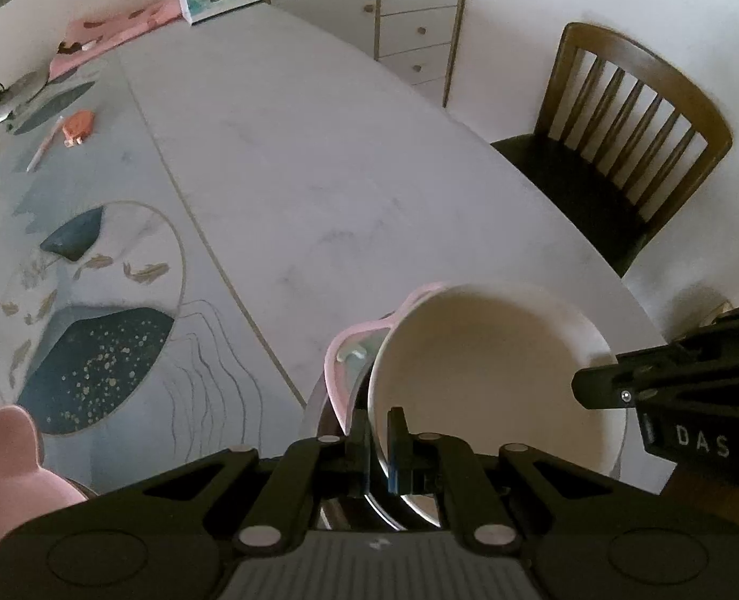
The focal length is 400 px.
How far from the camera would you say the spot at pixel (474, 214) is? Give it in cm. The spot at pixel (474, 214) lies at roughly 35.3 centimeters from the camera.
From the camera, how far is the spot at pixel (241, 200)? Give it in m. In this image, the depth of the spot at pixel (241, 200) is roughly 0.359 meters.
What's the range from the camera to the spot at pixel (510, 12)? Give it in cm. From the lens, the spot at pixel (510, 12) is about 84.1 centimeters away.
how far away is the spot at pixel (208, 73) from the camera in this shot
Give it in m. Measured from the camera, the spot at pixel (208, 73) is 0.492 meters away.
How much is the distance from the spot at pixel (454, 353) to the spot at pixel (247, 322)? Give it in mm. The vector from the spot at pixel (454, 353) to the spot at pixel (247, 322) has a length of 176 millimeters.
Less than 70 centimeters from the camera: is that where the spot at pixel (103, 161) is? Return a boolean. True
